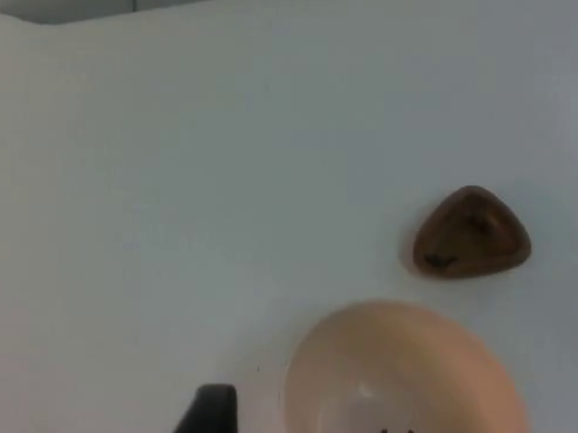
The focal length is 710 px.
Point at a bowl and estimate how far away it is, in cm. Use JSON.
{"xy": [391, 365], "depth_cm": 47.3}
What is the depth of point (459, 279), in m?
0.546
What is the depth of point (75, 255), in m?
0.506
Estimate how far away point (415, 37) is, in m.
0.696
